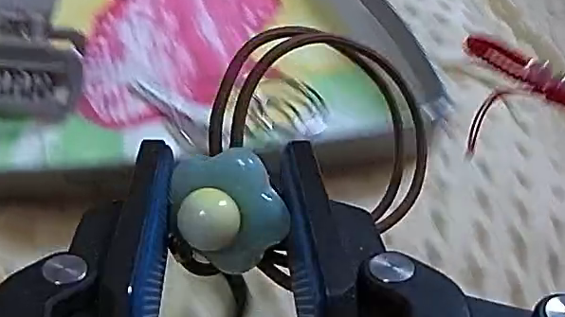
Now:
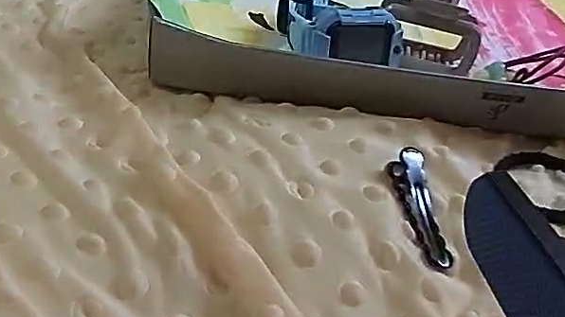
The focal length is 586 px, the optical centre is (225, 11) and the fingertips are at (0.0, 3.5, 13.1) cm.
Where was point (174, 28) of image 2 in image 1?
out of view
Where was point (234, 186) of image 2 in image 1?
out of view
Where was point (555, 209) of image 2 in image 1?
out of view
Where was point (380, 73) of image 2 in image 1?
out of view
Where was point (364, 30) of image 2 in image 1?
out of view
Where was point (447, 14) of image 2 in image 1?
[36, 43]
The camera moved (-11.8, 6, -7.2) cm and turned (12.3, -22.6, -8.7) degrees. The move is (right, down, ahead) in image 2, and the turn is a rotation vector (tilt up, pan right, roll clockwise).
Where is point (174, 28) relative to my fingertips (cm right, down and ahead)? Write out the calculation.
In image 1: out of view, so can't triangulate
Depth ≈ 28.5 cm
Right of the camera = (x - centre x) · depth / focal length = (174 - 225) · 28.5 / 586 = -2.5 cm
Down from the camera = (y - centre y) · depth / focal length = (28 - 11) · 28.5 / 586 = 0.8 cm
From the fingertips = (right, down, depth) - fingertips = (-2.5, 0.8, 28.5) - (0.0, 3.5, 13.1) = (-2.5, -2.7, 15.4) cm
Between the fingers? no
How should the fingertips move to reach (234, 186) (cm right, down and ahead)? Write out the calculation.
In image 1: out of view, so can't triangulate
Depth ≈ 22.0 cm
Right of the camera ≈ 0.3 cm
Down from the camera ≈ 6.8 cm
From the fingertips = (right, down, depth) - fingertips = (0.3, 6.8, 22.0) - (0.0, 3.5, 13.1) = (0.3, 3.3, 8.9) cm
Between the fingers? no
